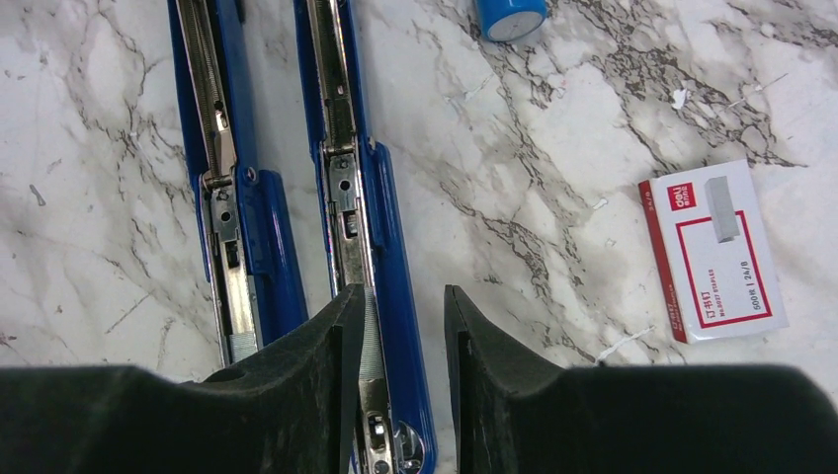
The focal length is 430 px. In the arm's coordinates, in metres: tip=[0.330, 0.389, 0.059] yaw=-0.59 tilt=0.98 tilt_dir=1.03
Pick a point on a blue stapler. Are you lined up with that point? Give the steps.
Blue stapler: at (239, 199)
Where the gripper would land if lowered vertically: (416, 291)
Gap right in the image ≈ -0.068 m
Gap up in the image ≈ 0.037 m
Image right, in the arm's axes = (cos(yaw), sin(yaw)) = (cos(-0.59), sin(-0.59)) = (0.831, -0.556)
Image up, in the arm's axes = (-sin(yaw), cos(yaw)) = (0.556, 0.831)
Move = gap right · image right + gap up · image up = -0.068 · (0.831, -0.556) + 0.037 · (0.556, 0.831) = (-0.036, 0.069) m
Target = tip + move = (0.330, 0.389) + (-0.036, 0.069) = (0.294, 0.458) m
Length of the move = √((-0.036)² + 0.069²) = 0.078 m
Lined up (within 0.02 m)? 0.078 ≥ 0.02, so no
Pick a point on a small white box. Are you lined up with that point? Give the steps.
Small white box: at (700, 201)
Where the gripper would land if lowered vertically: (416, 291)
Gap right in the image ≈ 0.114 m
Gap up in the image ≈ 0.036 m
Image right, in the arm's axes = (cos(yaw), sin(yaw)) = (cos(-0.59), sin(-0.59)) = (0.831, -0.556)
Image up, in the arm's axes = (-sin(yaw), cos(yaw)) = (0.556, 0.831)
Move = gap right · image right + gap up · image up = 0.114 · (0.831, -0.556) + 0.036 · (0.556, 0.831) = (0.115, -0.033) m
Target = tip + move = (0.330, 0.389) + (0.115, -0.033) = (0.445, 0.356) m
Length of the move = √(0.115² + (-0.033)²) = 0.120 m
Lined up (within 0.02 m)? 0.120 ≥ 0.02, so no
